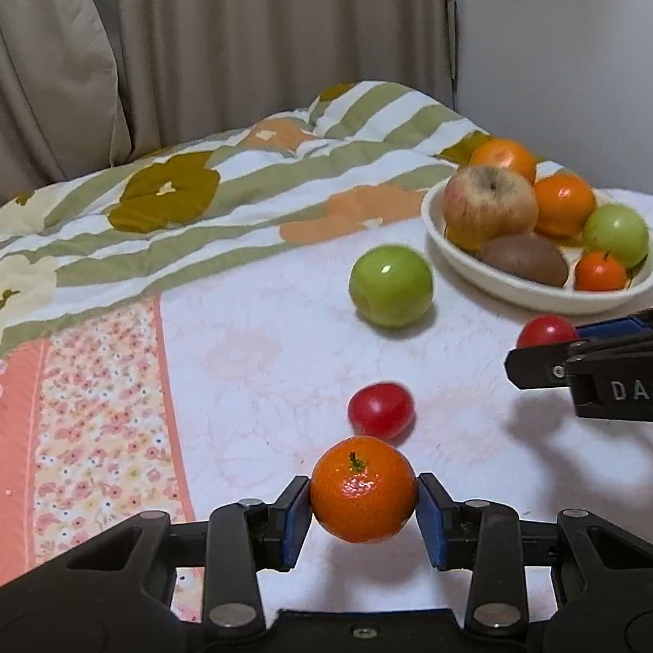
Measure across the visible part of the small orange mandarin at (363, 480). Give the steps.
True size ≈ 3.4 cm
Edges: (363, 436), (363, 542)
Size in pixels = 542 − 436 = 106 px
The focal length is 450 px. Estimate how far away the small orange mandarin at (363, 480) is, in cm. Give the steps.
Depth = focal length × true size / size in pixels = 450 × 3.4 / 106 = 14.4 cm
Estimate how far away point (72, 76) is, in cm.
71.1
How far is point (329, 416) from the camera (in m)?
0.249
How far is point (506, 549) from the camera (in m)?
0.083
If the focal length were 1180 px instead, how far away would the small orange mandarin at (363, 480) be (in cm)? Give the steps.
Depth = focal length × true size / size in pixels = 1180 × 3.4 / 106 = 37.8 cm
